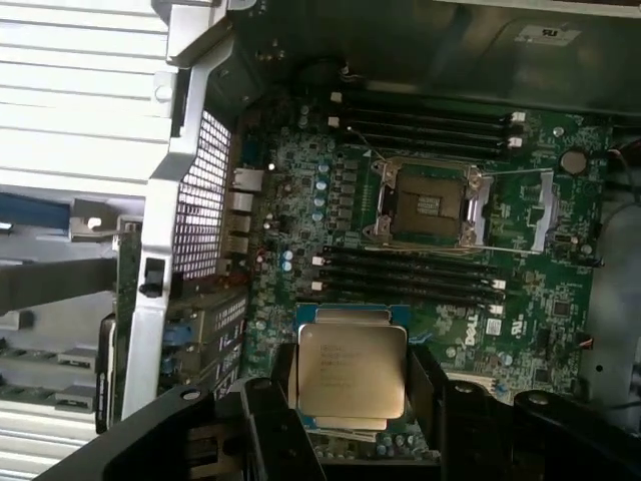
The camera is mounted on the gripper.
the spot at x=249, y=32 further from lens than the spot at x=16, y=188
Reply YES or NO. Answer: NO
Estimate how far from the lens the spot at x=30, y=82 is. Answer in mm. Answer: approx. 383 mm
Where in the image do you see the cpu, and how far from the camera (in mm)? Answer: x=351, y=371, 140 mm
